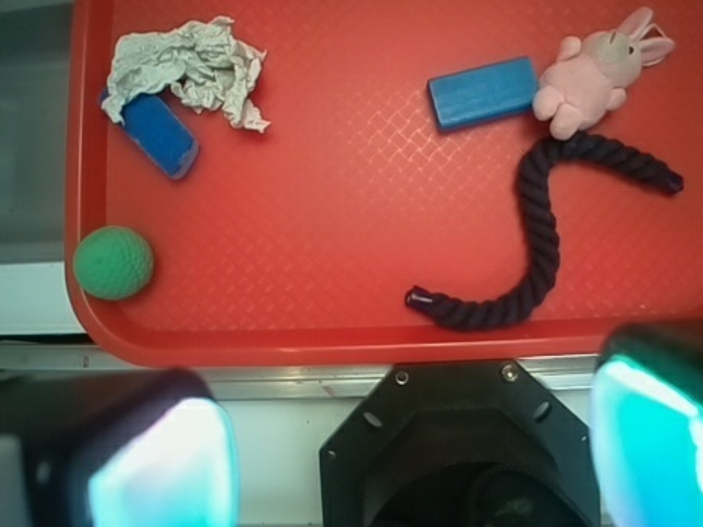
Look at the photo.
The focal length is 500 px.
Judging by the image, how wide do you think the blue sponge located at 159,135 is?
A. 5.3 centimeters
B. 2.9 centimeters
B.
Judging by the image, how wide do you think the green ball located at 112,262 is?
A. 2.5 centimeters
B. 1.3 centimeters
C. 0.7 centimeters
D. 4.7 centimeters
D.
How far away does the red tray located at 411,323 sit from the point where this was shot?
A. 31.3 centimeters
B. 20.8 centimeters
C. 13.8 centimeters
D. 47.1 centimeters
A.
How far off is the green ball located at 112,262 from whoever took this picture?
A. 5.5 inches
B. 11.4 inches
B.
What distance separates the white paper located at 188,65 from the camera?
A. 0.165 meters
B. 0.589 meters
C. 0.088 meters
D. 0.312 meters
D.
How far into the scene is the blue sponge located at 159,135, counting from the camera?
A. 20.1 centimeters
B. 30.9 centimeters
B.
